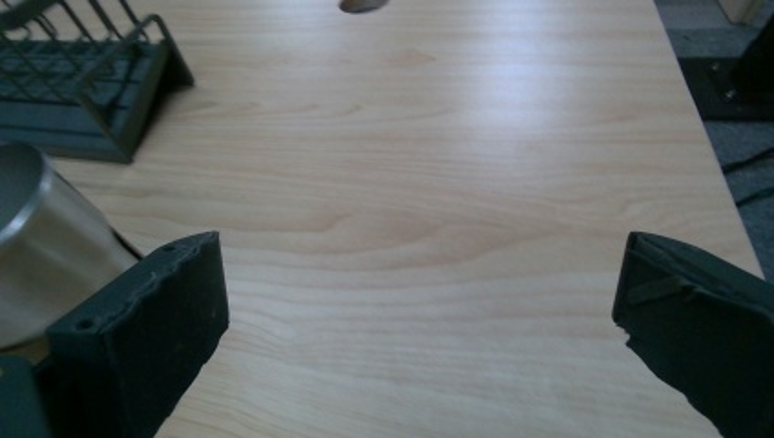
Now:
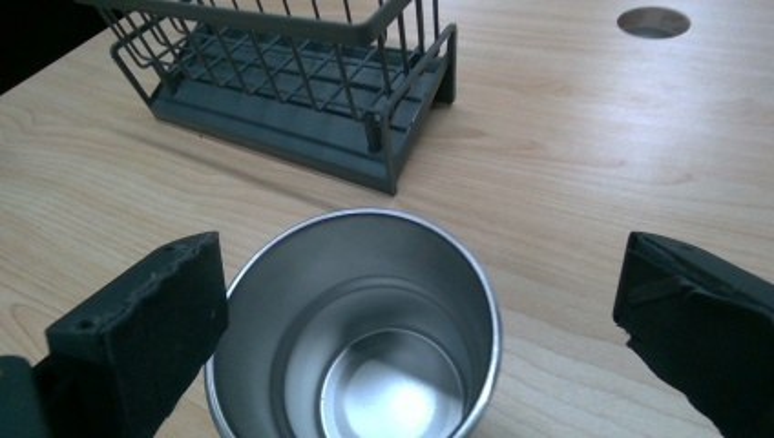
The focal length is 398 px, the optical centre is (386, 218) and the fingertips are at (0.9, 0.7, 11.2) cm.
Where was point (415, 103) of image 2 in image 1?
[135, 84]
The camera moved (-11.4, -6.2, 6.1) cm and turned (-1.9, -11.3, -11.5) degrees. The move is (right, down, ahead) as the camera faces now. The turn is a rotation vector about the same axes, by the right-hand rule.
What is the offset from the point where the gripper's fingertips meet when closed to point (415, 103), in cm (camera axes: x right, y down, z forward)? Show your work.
Match in image 1: (135, 84)
Lens distortion: small
Corrected for the turn = (135, 84) rotated by (1.9, 11.3, 11.5) degrees = (260, 45)
Parallax in x = 260 − 415 = -155 px
Pixels from centre = 260 − 386 = -126 px
Depth = (focal length × move right − pixels from centre × move ahead) / parallax = (398 × (-11.4) − (-126) × 6.1) / (-155) = (-4537.2 − (-768.6)) / (-155) = -3768.6 / (-155) = 24.3 cm
Right of the camera = (x − centre x) × depth / focal length = (415 − 386) × 24.3 / 398 = 1.8 cm
Down from the camera = (y − centre y) × depth / focal length = (103 − 218) × 24.3 / 398 = -7.0 cm
From the fingertips = (right, down, depth) − fingertips = (1.8, -7.0, 24.3) − (0.9, 0.7, 11.2) = (0.9, -7.7, 13.1) cm
Between the fingers? no
